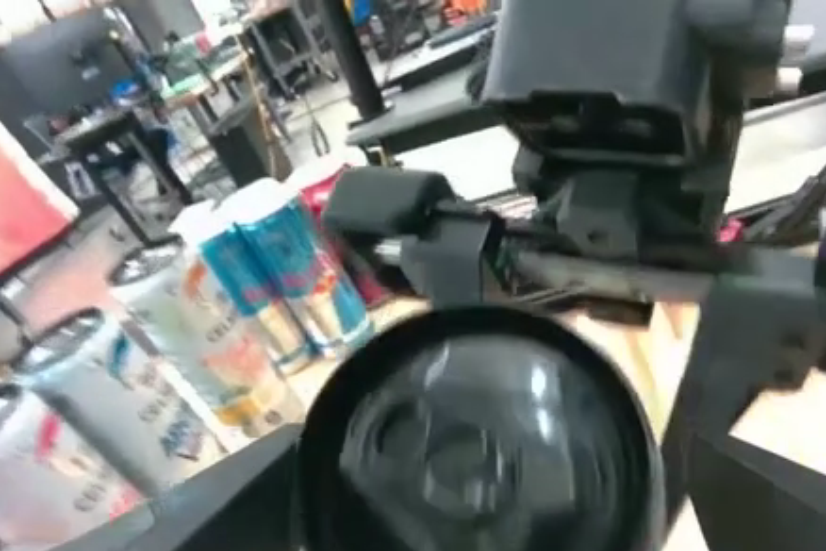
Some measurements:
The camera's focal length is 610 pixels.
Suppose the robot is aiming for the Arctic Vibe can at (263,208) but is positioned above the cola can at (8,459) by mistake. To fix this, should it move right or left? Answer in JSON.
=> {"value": "right"}
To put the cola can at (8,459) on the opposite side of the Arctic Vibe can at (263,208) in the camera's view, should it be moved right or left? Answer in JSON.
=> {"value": "right"}
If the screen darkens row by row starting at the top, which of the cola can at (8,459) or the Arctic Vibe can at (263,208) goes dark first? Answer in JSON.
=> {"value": "the Arctic Vibe can"}
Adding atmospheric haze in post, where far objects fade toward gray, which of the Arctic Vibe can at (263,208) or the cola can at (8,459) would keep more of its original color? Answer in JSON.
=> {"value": "the cola can"}
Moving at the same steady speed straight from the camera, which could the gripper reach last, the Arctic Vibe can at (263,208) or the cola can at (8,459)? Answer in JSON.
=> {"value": "the Arctic Vibe can"}
